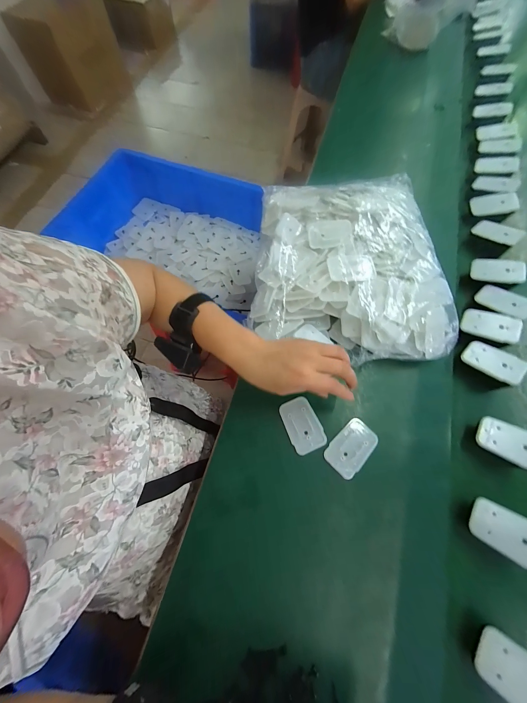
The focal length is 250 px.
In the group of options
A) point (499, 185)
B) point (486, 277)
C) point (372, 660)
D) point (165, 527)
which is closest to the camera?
point (372, 660)

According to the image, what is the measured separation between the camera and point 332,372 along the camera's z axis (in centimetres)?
28.3

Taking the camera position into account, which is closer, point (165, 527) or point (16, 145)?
point (165, 527)

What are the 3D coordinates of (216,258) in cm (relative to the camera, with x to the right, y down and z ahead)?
(-12.3, -24.4, 65.6)

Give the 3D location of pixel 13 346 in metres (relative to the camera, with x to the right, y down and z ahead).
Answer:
(-0.142, -0.003, 0.142)

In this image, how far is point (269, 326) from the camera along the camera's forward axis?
1.232ft

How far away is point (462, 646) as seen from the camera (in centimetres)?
26.2

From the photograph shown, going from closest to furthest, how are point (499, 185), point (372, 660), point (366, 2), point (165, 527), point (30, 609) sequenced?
1. point (30, 609)
2. point (372, 660)
3. point (165, 527)
4. point (499, 185)
5. point (366, 2)

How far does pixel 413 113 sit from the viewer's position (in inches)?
22.55

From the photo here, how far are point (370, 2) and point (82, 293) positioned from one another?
1203 mm

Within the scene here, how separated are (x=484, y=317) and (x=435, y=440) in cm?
19.4

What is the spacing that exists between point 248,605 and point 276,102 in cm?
211.8

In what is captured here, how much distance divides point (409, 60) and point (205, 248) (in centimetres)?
78.5

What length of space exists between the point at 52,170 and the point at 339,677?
204.3 centimetres

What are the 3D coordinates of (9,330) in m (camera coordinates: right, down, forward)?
(-0.140, -0.012, 0.137)

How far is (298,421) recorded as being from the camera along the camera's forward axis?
13.50 inches

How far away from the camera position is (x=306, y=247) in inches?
15.73

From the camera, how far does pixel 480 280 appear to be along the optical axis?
0.40 m

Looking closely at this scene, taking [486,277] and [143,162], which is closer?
[486,277]

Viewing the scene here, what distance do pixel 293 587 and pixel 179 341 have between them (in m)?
0.32

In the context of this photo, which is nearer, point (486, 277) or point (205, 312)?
point (205, 312)

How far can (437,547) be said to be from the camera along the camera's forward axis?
0.966ft

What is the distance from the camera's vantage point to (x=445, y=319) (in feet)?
1.12
